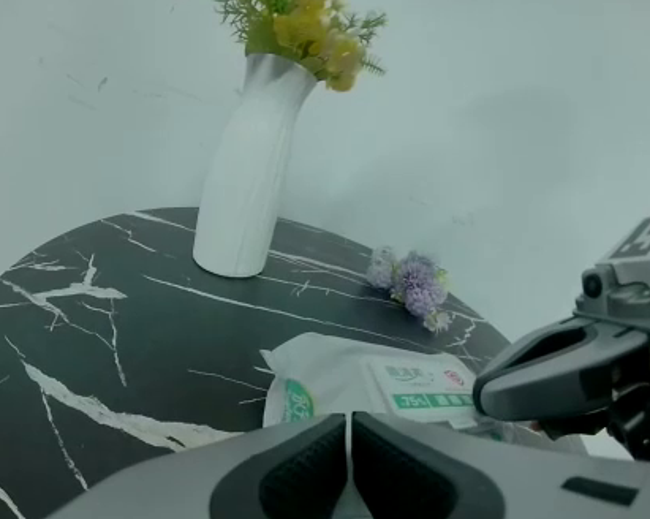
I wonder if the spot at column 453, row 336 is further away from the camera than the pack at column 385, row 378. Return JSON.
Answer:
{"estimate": true}
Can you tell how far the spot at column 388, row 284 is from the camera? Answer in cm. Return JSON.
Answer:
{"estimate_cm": 39.5}
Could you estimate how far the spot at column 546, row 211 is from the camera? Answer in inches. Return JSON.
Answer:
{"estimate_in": 16.9}
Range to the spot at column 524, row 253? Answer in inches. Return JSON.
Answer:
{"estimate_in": 18.3}
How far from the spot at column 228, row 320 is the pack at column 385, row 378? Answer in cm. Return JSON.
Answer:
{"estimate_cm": 15.1}
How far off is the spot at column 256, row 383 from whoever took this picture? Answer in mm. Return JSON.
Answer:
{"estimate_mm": 156}
